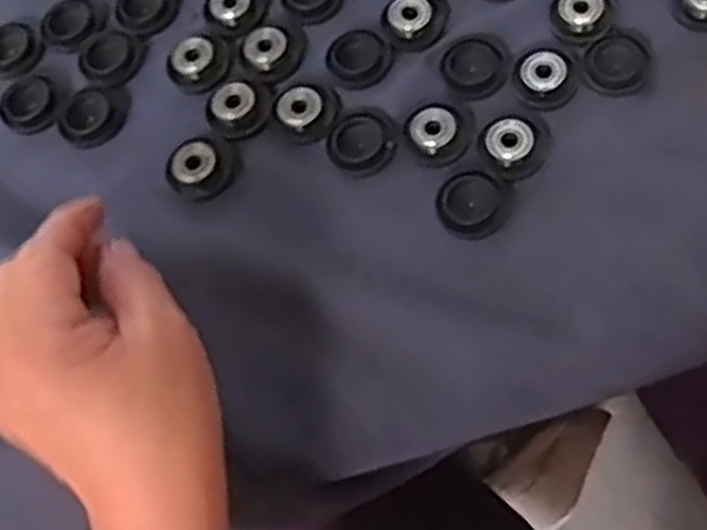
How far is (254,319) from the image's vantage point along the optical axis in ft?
1.35

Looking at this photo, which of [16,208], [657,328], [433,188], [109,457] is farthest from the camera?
[16,208]

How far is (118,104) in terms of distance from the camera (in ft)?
1.58

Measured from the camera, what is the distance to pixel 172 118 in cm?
47.0

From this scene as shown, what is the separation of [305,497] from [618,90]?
23.4 cm

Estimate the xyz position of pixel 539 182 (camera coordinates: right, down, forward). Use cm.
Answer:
(8.6, -3.8, 41.3)

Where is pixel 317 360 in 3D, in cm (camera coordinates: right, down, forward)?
(-1.5, 4.1, 40.5)

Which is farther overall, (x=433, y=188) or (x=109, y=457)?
(x=433, y=188)

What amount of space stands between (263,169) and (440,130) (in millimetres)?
87

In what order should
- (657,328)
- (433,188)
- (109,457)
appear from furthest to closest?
(433,188) > (657,328) > (109,457)

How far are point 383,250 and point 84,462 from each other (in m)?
0.15

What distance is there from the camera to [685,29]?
1.381 feet

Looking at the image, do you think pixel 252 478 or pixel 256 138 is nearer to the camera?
pixel 252 478

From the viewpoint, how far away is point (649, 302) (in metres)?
0.39

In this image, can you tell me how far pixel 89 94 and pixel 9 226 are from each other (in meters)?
0.08

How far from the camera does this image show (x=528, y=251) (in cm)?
40.2

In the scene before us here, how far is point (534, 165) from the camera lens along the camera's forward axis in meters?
0.42

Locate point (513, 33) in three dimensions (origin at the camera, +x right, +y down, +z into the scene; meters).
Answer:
(0.080, -0.116, 0.440)

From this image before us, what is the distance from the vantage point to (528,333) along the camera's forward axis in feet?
1.29

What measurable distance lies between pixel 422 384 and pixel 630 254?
10.8cm

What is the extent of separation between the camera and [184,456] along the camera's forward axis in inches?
13.37

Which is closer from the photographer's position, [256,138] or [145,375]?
[145,375]

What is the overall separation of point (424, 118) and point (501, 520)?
8.18 inches
